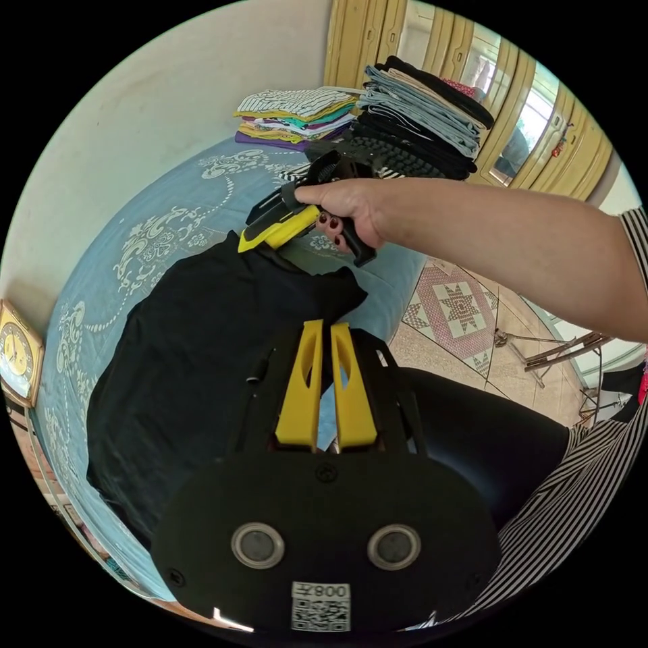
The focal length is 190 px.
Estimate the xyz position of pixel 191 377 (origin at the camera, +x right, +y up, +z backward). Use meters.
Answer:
(-0.190, -0.068, -0.222)

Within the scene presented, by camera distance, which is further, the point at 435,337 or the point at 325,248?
the point at 435,337

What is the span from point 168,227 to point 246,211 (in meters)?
0.219

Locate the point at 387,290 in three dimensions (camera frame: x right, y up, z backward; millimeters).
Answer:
(98, 62, -291)

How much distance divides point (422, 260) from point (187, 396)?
470 mm

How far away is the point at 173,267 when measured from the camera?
0.270 meters

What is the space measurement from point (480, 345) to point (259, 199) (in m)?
1.218

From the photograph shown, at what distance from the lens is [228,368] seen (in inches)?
8.97

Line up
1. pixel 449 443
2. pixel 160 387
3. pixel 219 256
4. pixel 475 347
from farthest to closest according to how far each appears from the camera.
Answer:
pixel 475 347 > pixel 219 256 > pixel 160 387 > pixel 449 443

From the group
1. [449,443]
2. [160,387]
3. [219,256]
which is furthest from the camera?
[219,256]

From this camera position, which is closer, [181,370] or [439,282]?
[181,370]

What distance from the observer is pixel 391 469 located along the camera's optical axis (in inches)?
1.83

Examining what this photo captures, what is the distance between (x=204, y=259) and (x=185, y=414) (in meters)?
0.248

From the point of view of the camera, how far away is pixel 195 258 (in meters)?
0.274

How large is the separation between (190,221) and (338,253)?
369 mm

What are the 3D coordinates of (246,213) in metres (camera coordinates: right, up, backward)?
(-0.173, 0.251, -0.346)

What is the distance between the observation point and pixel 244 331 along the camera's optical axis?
0.797 ft

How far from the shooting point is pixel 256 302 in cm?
25.6

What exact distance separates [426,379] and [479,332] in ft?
3.354

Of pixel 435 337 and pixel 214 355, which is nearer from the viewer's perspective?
pixel 214 355

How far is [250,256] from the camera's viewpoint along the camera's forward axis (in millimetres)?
274

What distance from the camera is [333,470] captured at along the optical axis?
0.048 metres

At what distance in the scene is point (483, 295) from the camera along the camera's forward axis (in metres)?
0.991
